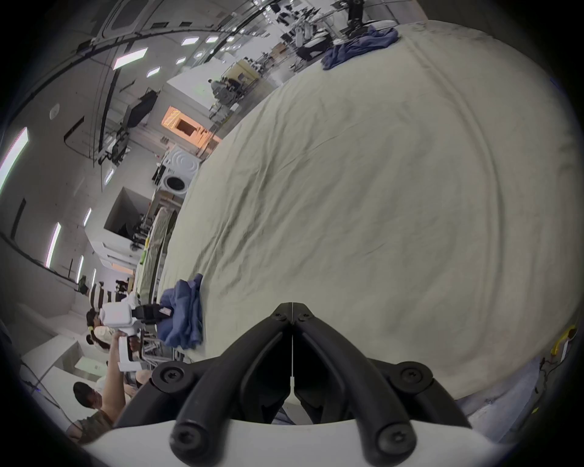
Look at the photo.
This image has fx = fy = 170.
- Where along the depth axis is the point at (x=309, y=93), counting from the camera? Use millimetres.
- 427 millimetres.
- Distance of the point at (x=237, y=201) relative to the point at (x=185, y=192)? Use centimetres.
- 289.5 centimetres.
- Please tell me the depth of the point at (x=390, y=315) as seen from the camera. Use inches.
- 5.1 inches.
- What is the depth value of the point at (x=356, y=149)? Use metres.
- 0.230 metres.
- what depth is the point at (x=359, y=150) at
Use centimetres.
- 22.7 centimetres.
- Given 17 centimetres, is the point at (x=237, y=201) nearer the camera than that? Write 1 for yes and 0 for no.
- 0
